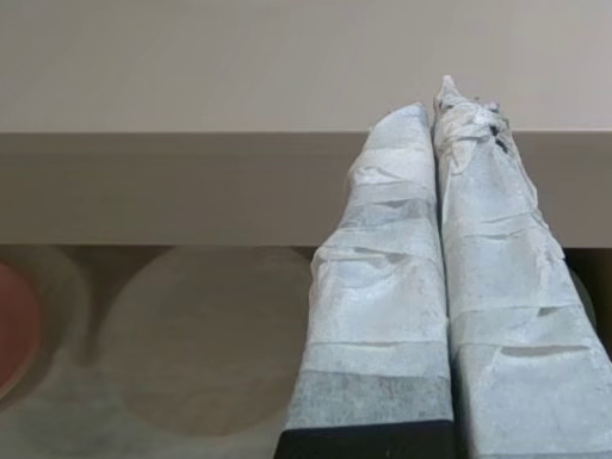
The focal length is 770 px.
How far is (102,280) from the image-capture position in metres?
0.869

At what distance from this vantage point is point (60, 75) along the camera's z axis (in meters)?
0.427

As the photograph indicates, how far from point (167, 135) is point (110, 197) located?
0.059 meters

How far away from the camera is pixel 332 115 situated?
0.386m

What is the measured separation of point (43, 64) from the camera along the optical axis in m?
0.434

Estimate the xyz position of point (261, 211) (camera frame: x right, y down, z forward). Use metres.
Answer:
(-0.022, -0.010, 0.422)

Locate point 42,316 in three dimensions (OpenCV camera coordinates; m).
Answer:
(-0.268, 0.088, 0.829)

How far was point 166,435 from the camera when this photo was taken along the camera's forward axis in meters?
0.757

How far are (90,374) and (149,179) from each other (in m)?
0.439

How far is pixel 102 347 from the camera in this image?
2.665ft

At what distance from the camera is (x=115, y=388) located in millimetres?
786

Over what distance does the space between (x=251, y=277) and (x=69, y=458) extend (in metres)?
0.245

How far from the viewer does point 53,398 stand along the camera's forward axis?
785 mm

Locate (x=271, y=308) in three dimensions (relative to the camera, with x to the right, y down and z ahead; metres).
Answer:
(-0.033, 0.080, 0.820)

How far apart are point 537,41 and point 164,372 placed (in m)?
0.525

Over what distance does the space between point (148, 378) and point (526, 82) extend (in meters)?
0.531

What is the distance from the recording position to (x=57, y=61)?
435 millimetres
